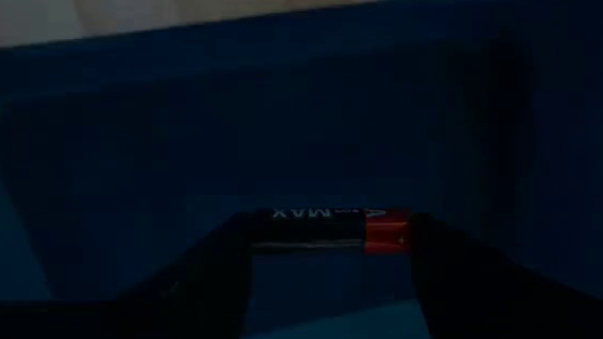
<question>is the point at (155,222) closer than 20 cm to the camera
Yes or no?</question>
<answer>yes</answer>
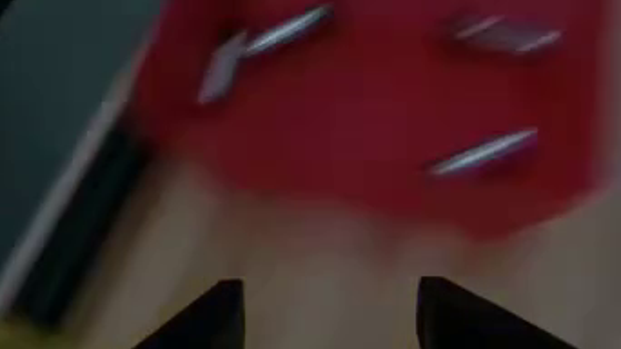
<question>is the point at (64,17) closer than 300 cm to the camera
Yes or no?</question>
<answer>yes</answer>
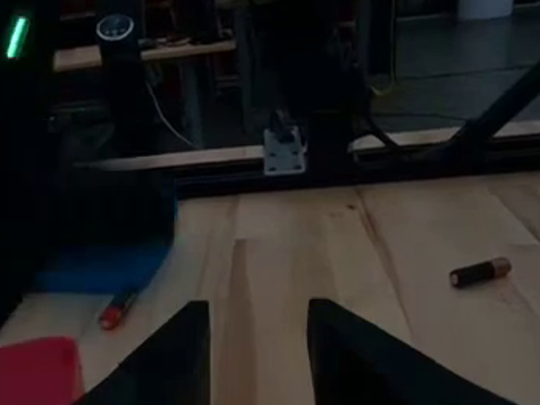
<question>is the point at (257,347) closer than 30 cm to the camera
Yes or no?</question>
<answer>no</answer>
